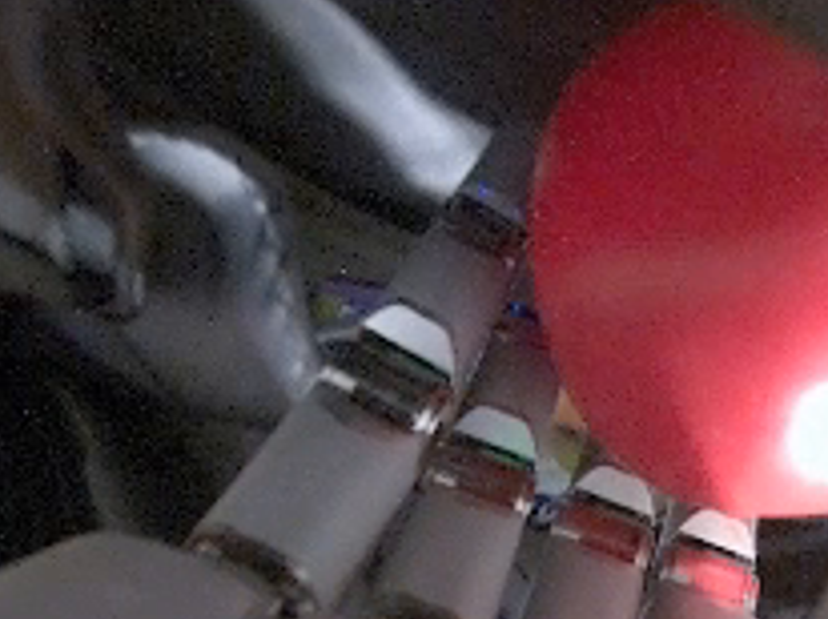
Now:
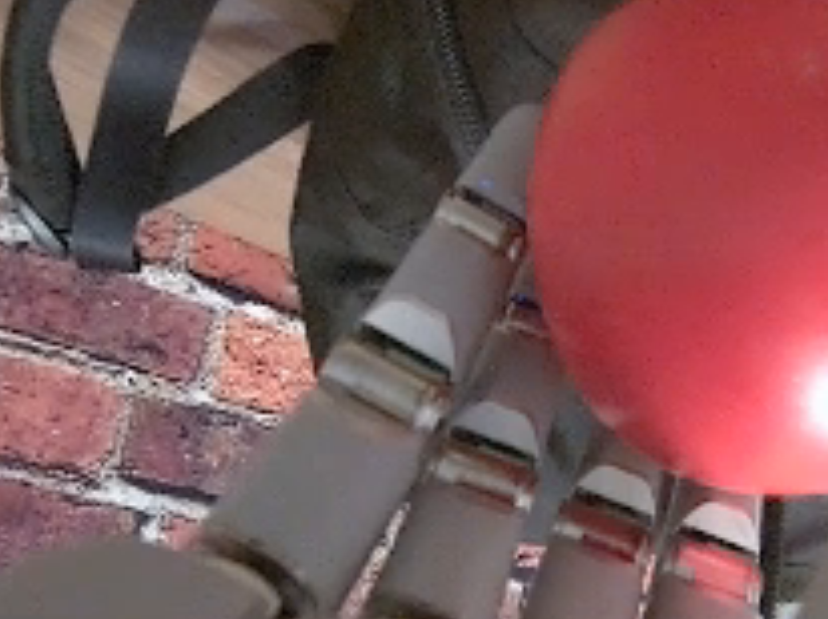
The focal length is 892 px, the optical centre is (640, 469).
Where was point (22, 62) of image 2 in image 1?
out of view
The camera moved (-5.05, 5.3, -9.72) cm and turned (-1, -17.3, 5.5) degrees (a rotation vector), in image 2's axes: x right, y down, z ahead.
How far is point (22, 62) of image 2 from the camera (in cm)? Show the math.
In image 1: out of view, so can't triangulate
Depth by eye ≈ 33.1 cm
